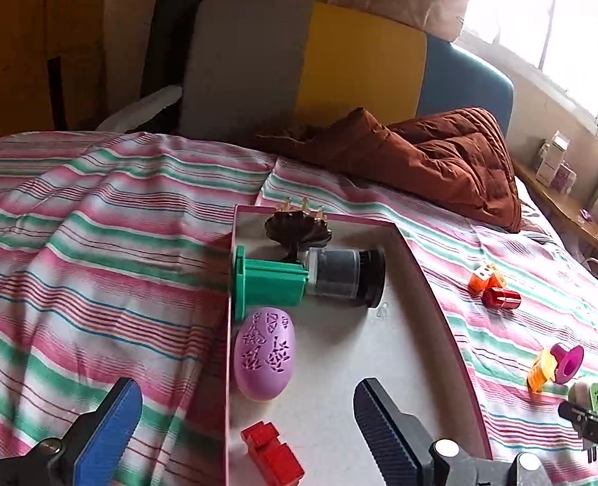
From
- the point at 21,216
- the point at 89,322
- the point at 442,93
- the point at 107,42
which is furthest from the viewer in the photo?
the point at 107,42

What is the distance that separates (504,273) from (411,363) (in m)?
0.303

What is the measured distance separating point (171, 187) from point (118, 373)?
0.259 metres

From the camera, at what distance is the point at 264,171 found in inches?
18.46

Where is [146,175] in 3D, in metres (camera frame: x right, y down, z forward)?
(-0.211, -0.102, 0.417)

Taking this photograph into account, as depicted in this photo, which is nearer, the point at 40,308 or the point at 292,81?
the point at 40,308

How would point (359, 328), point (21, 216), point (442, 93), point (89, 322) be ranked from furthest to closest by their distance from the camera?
point (442, 93) → point (21, 216) → point (359, 328) → point (89, 322)

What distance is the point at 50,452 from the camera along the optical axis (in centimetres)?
5.1

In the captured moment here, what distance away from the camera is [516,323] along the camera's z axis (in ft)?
1.161

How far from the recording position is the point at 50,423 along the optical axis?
144 mm

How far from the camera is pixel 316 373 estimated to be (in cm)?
23.0

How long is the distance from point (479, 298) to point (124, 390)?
1.311ft

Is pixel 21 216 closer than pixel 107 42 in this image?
Yes

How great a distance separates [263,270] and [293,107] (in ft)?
2.811

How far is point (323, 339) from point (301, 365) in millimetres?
33

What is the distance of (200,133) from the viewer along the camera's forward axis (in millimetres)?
1029

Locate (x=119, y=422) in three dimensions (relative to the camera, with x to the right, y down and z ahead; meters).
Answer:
(-0.055, 0.055, 0.078)

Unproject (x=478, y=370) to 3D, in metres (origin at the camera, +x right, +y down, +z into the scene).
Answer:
(0.186, 0.118, 0.271)

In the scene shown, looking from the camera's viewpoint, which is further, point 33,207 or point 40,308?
point 33,207

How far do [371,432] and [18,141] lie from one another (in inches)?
32.00

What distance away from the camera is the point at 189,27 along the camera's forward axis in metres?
0.902

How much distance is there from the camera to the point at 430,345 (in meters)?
0.273

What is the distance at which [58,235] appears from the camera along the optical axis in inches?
11.00
